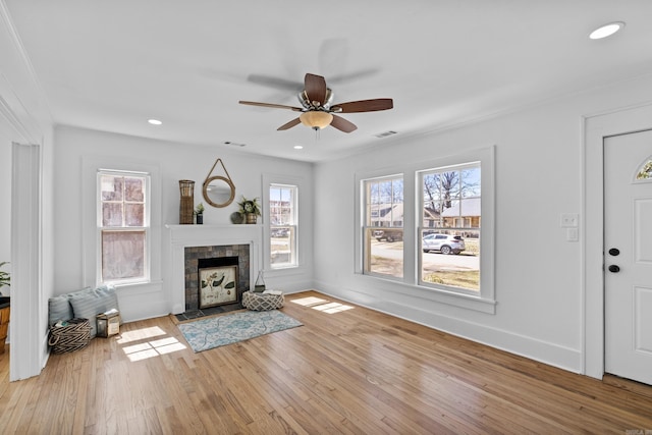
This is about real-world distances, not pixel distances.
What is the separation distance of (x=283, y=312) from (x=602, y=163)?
158 inches

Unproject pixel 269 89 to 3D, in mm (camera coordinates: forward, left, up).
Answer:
(2719, 482, 1093)

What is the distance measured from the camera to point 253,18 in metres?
1.80

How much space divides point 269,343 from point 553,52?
141 inches

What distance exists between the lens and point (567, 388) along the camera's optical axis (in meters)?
2.58

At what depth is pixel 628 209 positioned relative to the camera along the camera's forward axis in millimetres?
2619

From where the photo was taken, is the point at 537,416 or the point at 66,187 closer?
the point at 537,416

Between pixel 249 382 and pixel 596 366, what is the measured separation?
9.75 ft

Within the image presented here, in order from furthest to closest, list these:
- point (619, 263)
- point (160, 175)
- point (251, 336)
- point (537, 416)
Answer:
1. point (160, 175)
2. point (251, 336)
3. point (619, 263)
4. point (537, 416)

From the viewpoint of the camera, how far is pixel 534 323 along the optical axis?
123 inches

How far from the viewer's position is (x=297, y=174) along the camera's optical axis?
5953mm

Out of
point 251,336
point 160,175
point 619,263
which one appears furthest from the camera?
point 160,175

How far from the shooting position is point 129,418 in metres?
2.23

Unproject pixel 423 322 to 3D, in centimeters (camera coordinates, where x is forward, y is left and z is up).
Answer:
(414, -126, -136)

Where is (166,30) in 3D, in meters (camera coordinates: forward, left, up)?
(1.90, 0.95, 1.12)

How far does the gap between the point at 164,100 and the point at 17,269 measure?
6.36ft

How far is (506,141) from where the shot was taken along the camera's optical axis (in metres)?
3.33

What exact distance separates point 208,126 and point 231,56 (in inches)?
69.2

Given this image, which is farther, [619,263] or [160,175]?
[160,175]

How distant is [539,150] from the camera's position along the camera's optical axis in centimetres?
309

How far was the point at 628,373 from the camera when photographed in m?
2.64

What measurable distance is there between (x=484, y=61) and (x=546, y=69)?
1.80 feet
